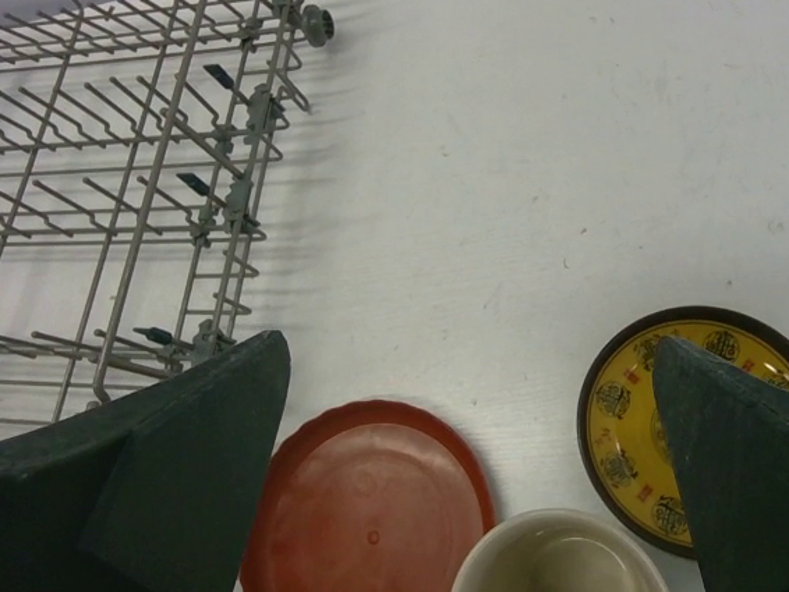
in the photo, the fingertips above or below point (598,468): above
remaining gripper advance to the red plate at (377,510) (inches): 2.1
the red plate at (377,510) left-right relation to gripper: left
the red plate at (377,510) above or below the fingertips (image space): below
